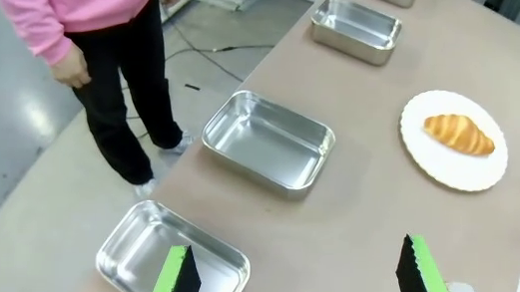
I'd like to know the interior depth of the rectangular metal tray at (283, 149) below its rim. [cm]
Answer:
5.2
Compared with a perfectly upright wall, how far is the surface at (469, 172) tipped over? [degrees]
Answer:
82
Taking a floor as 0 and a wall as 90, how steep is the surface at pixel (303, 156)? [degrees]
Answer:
1
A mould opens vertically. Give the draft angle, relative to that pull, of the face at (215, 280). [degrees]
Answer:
88
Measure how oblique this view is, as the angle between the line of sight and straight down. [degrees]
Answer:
34
